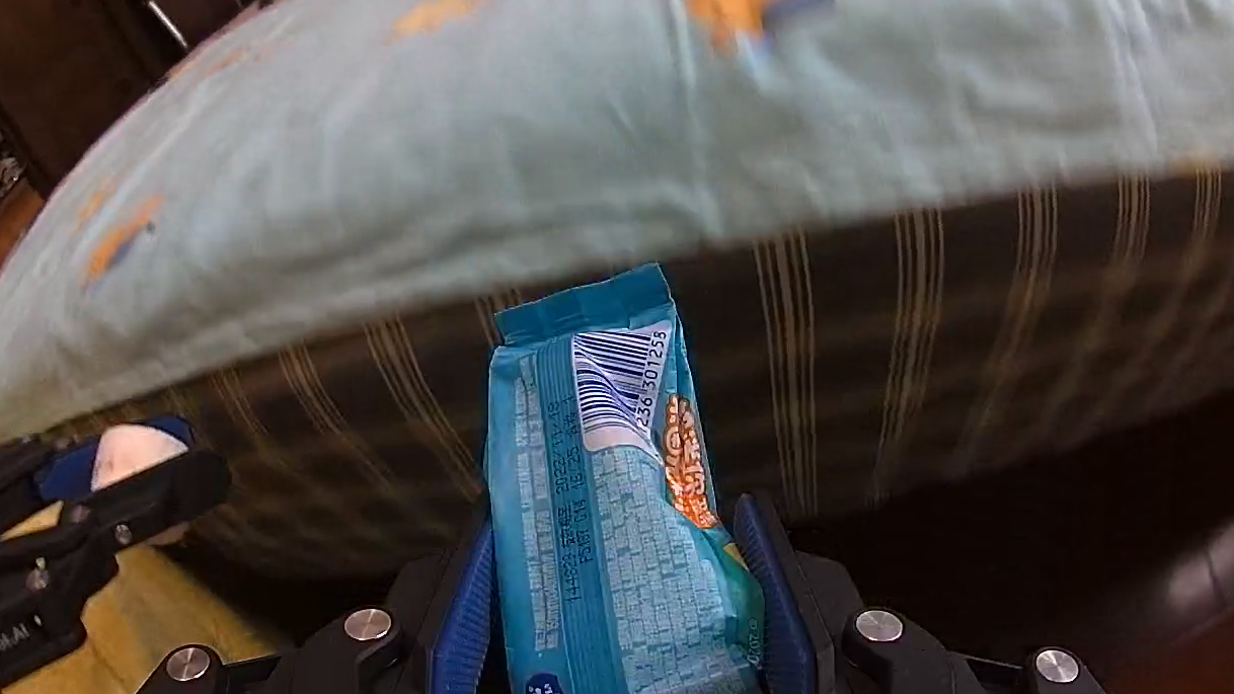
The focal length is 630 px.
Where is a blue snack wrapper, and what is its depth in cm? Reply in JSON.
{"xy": [631, 610], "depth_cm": 8.8}
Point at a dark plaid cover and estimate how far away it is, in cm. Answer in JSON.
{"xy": [862, 363], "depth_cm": 18.4}
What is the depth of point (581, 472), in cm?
10.4
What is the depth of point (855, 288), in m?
0.164
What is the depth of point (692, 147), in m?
0.157
